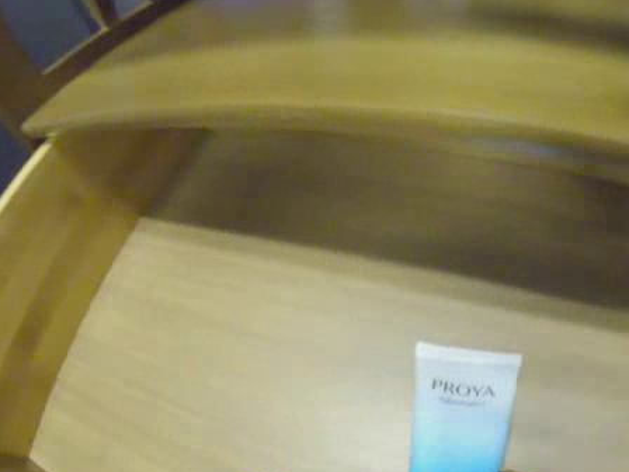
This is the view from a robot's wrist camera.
The depth of the countertop at [494, 61] is 13.9 cm.
From the lens, the white-and-blue tube at [455, 468] is about 14.3 cm away.
Point [292, 18] has a depth from the camera of 21.3 cm.
Point [73, 443] is at a depth of 21.8 cm.
A string stretched from the white-and-blue tube at [455, 468] to the countertop at [494, 61] would measure 17.4 cm.
